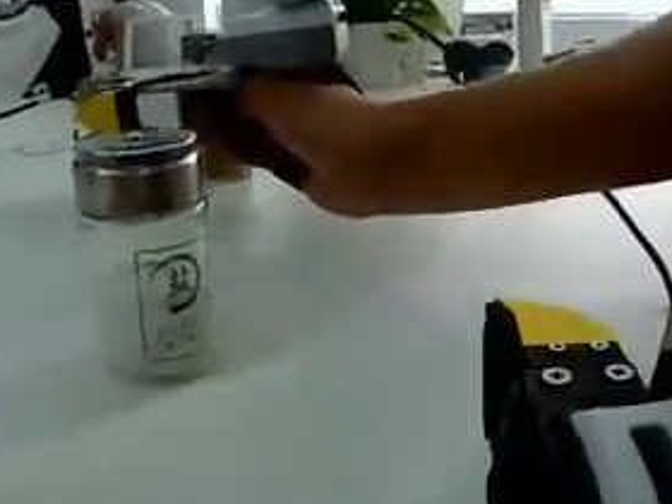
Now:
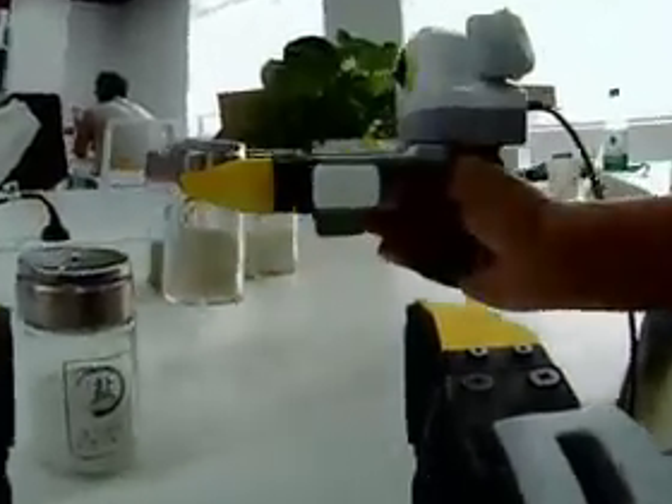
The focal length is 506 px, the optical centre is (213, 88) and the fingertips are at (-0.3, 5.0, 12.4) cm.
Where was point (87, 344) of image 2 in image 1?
[156, 232]
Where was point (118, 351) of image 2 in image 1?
[192, 237]
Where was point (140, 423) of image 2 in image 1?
[216, 317]
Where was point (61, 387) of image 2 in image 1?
[133, 282]
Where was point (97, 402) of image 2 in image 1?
[173, 296]
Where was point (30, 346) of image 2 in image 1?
[89, 242]
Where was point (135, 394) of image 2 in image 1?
[211, 285]
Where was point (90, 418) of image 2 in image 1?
[165, 315]
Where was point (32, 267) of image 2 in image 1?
[89, 152]
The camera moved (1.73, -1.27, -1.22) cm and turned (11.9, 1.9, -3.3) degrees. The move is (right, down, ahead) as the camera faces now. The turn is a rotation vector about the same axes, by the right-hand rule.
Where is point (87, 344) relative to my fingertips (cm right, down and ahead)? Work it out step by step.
Same point in image 1: (156, 232)
Lens distortion: too large to triangulate
Depth by eye ≈ 15.3 cm
Right of the camera ≈ -4.3 cm
Down from the camera ≈ 8.7 cm
From the fingertips = (right, down, depth) - fingertips = (-4.3, 8.7, 15.3) - (-0.3, 5.0, 12.4) = (-4.0, 3.7, 2.9) cm
If I closed now, would that point be between the fingertips? no
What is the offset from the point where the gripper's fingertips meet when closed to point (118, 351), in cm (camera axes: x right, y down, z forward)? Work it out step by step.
Same point in image 1: (192, 237)
Lens distortion: too large to triangulate
Depth by eye ≈ 15.8 cm
Right of the camera ≈ -3.3 cm
Down from the camera ≈ 9.2 cm
From the fingertips = (right, down, depth) - fingertips = (-3.3, 9.2, 15.8) - (-0.3, 5.0, 12.4) = (-3.0, 4.2, 3.4) cm
If I closed now, would that point be between the fingertips? no
